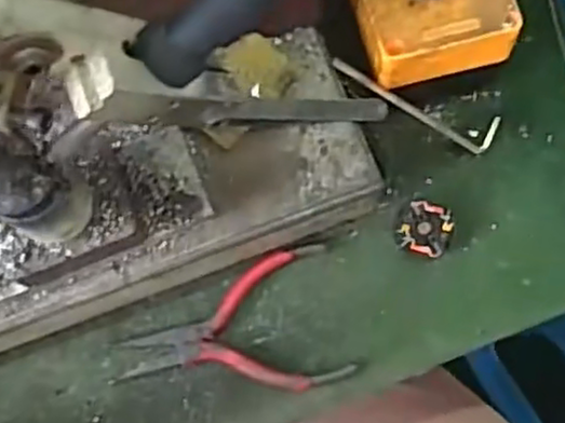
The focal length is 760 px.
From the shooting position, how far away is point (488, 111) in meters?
0.42

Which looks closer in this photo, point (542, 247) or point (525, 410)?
point (542, 247)

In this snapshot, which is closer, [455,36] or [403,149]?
[455,36]

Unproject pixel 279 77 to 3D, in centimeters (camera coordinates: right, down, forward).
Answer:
(-0.2, -6.6, 37.4)

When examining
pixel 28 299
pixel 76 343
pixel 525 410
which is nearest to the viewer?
pixel 28 299

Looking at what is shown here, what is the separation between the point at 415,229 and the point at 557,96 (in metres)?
0.11

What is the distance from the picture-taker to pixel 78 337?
397 mm

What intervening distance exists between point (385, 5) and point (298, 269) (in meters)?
0.14

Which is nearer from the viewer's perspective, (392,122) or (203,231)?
(203,231)

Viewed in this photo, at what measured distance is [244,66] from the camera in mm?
369

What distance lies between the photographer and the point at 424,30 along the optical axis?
364mm

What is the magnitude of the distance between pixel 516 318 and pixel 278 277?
12.7 centimetres

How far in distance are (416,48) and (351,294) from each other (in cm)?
13.1

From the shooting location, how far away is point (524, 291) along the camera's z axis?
395 millimetres

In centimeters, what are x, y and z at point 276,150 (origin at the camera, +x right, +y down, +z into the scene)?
(-0.3, -3.0, 36.8)

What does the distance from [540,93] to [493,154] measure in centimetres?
4.6

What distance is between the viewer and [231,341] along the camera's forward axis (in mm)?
393

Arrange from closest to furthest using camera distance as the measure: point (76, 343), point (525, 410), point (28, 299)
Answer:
point (28, 299)
point (76, 343)
point (525, 410)

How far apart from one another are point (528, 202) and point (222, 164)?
0.17 meters

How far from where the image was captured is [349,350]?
390mm

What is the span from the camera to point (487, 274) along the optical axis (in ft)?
1.30

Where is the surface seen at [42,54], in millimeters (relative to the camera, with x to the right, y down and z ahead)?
(-69, -45, 219)

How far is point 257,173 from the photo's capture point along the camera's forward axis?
0.36 m
